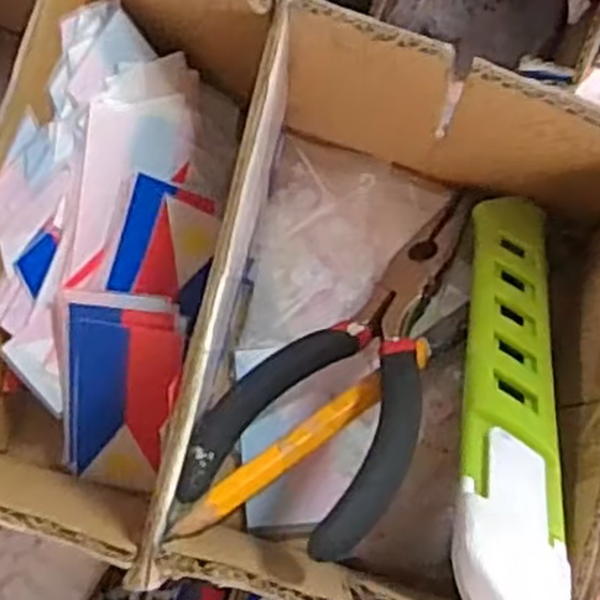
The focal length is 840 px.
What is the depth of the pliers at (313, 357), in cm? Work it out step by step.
Edges: (439, 210), (352, 552)
Physical size across the view ≈ 10.7 cm
Apparent size = √((439 - 352)² + (552 - 210)²) = 353 px
Depth = focal length · physical size / apparent size = 840 · 10.7 / 353 = 25.5 cm
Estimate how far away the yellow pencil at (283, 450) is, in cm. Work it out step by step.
Edges: (172, 540), (424, 341)
Physical size across the view ≈ 9.3 cm
Apparent size = √((424 - 172)² + (540 - 341)²) = 321 px
Depth = focal length · physical size / apparent size = 840 · 9.3 / 321 = 24.3 cm
